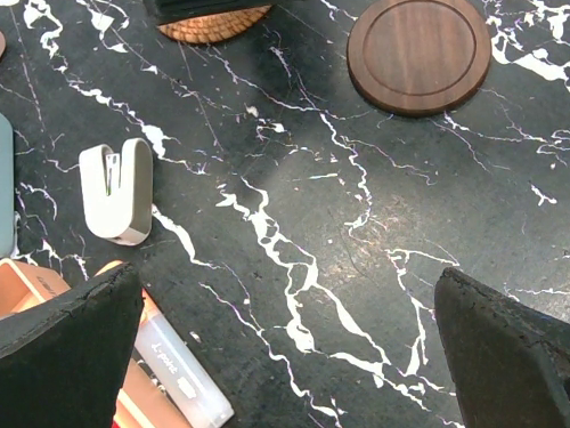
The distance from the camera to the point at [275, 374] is 28.0cm.
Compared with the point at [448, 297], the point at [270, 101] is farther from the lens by 18.7cm.
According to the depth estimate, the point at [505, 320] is 10.3cm from the camera.
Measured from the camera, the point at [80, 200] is 33.2cm away.
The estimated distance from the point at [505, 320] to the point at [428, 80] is 22.8cm.
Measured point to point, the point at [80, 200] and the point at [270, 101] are 14.3cm apart.
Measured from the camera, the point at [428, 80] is 30.2cm away.
